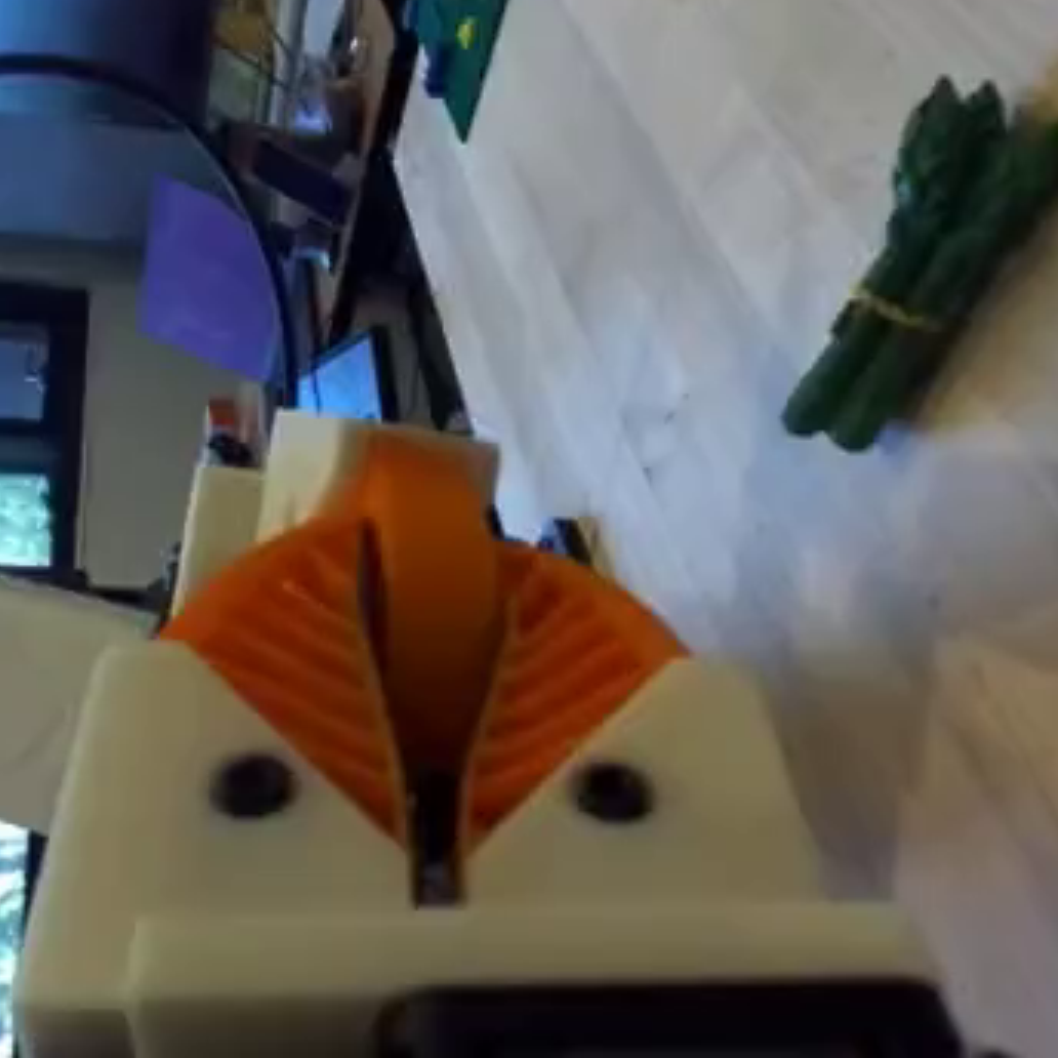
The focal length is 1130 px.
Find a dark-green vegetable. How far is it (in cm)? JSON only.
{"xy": [930, 256], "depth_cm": 27.5}
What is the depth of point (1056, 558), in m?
0.255
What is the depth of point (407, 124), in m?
0.827
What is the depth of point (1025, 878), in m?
0.259
